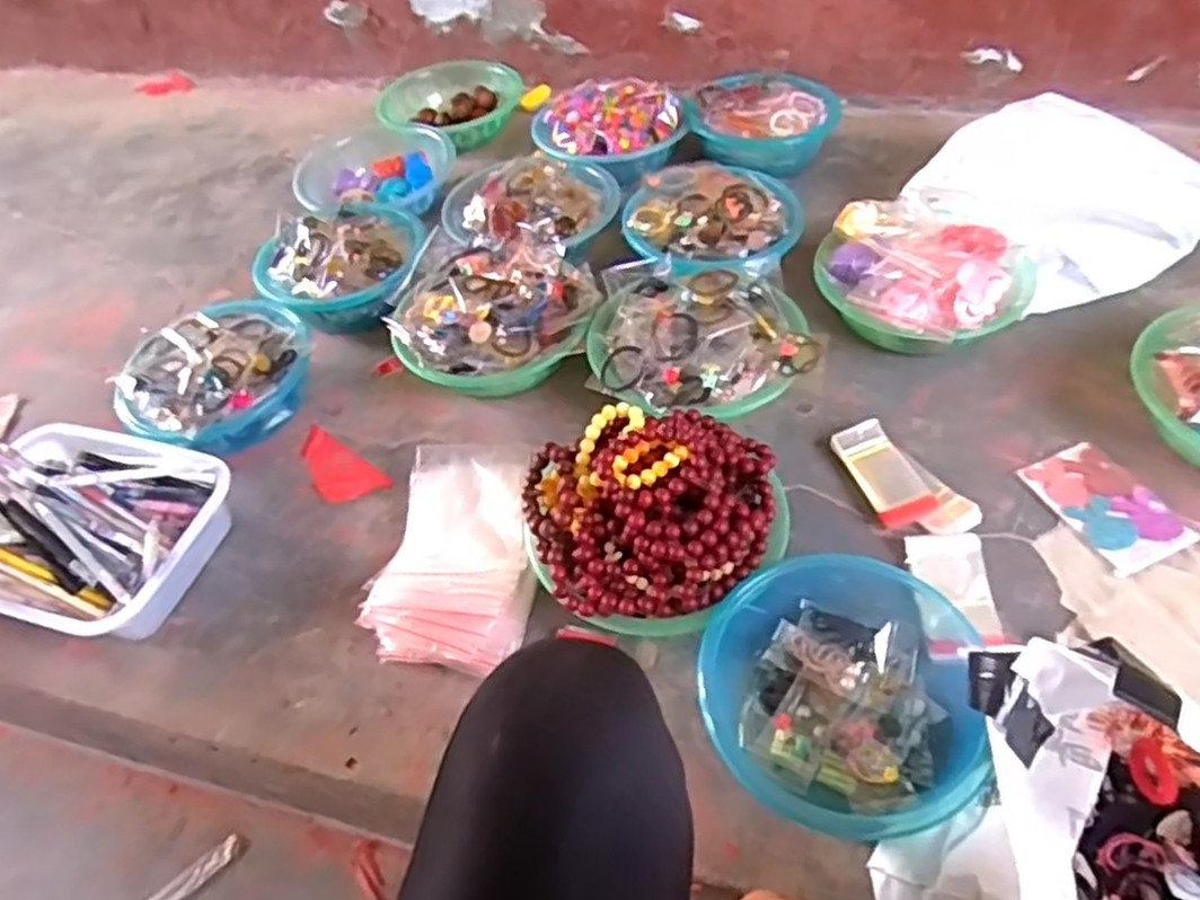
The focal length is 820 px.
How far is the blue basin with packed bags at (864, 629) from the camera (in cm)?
67.8
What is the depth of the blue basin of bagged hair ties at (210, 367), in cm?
97.9
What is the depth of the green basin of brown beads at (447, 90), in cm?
138.9
